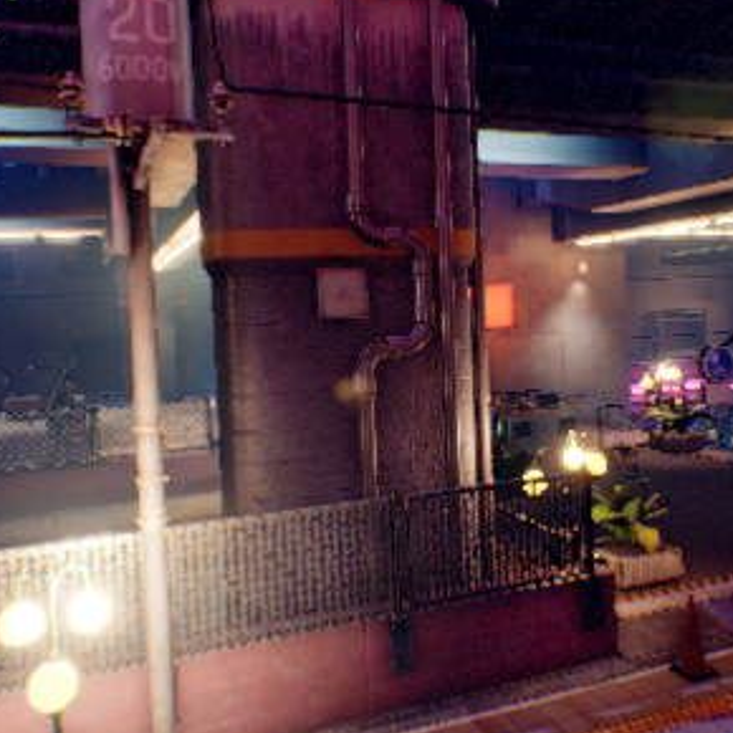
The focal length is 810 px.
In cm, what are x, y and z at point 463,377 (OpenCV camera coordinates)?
(128, 12, 1021)

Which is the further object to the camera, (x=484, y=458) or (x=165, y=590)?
(x=484, y=458)

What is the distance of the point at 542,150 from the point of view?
21.0m

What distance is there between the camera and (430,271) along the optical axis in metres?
9.60

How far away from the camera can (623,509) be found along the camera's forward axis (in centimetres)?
1173

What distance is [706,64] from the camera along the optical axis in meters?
15.7

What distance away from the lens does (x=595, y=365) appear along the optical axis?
30.8 metres

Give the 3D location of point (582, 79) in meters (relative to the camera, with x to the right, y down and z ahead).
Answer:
(4.14, -5.47, 14.79)

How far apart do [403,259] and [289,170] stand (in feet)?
5.60

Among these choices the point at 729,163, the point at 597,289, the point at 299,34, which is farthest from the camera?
the point at 597,289

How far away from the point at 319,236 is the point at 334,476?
2.83 meters

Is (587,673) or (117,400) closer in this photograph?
(587,673)

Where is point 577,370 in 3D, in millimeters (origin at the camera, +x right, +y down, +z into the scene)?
(8226, 76, 30562)

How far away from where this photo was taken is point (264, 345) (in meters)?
9.36

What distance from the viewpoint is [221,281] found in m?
9.66

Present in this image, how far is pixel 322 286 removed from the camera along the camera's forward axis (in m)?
9.35

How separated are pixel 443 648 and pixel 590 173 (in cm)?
1741

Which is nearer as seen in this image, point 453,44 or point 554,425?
point 453,44

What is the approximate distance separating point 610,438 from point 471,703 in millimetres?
15626

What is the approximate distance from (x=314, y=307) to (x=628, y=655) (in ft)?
17.6

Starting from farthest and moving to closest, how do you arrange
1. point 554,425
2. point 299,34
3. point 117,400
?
point 117,400
point 554,425
point 299,34

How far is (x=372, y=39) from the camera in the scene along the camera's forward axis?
9.50m

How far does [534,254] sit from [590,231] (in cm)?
273
